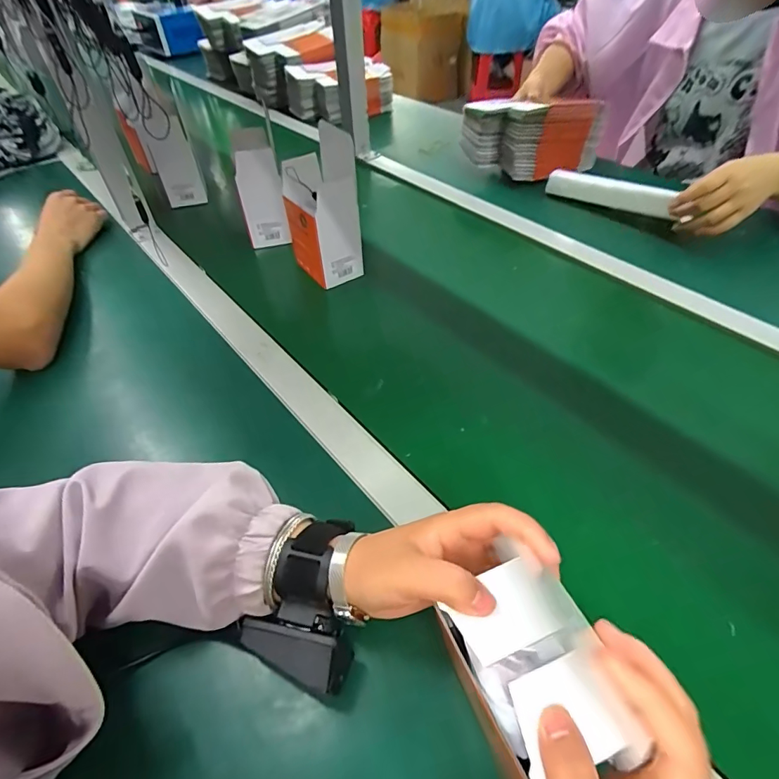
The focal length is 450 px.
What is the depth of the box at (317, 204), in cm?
57.2
